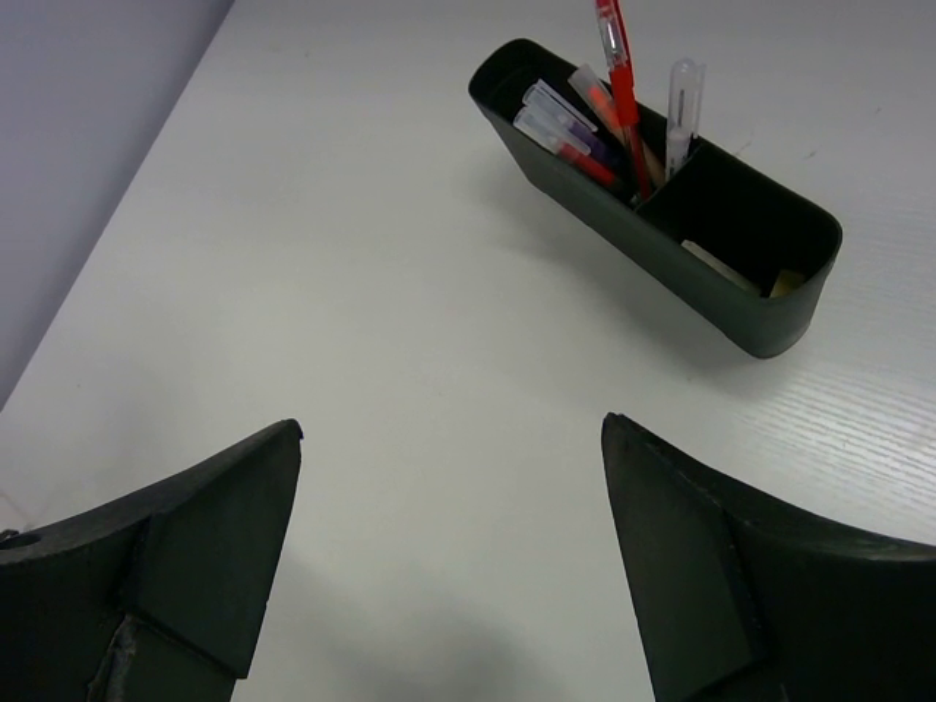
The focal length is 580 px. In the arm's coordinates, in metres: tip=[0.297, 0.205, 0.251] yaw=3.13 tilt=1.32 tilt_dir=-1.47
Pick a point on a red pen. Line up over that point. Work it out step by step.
Red pen: pixel (616, 62)
Where the gripper would land: (623, 531)
Offset right in the image: about 0.048 m
Offset up in the image: about 0.215 m
Image right, in the arm's axes = (cos(yaw), sin(yaw)) = (cos(3.13), sin(3.13)) = (-1.000, 0.012)
Image up, in the arm's axes = (-sin(yaw), cos(yaw)) = (-0.012, -1.000)
Move = offset right * image right + offset up * image up = 0.048 * (-1.000, 0.012) + 0.215 * (-0.012, -1.000) = (-0.051, -0.214) m
New position = tip + move = (0.297, 0.205) + (-0.051, -0.214) = (0.246, -0.009) m
Distance to move = sqrt((-0.051)^2 + (-0.214)^2) = 0.220 m
Lined up before moving (within 0.02 m)? 0.220 >= 0.02, so no
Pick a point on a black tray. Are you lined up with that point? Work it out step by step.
Black tray: pixel (723, 205)
Where the gripper would land: (623, 531)
Offset right in the image: about 0.085 m
Offset up in the image: about 0.154 m
Image right, in the arm's axes = (cos(yaw), sin(yaw)) = (cos(3.13), sin(3.13)) = (-1.000, 0.012)
Image up, in the arm's axes = (-sin(yaw), cos(yaw)) = (-0.012, -1.000)
Move = offset right * image right + offset up * image up = 0.085 * (-1.000, 0.012) + 0.154 * (-0.012, -1.000) = (-0.087, -0.153) m
New position = tip + move = (0.297, 0.205) + (-0.087, -0.153) = (0.210, 0.052) m
Distance to move = sqrt((-0.087)^2 + (-0.153)^2) = 0.176 m
Lined up (within 0.02 m)? 0.176 >= 0.02, so no
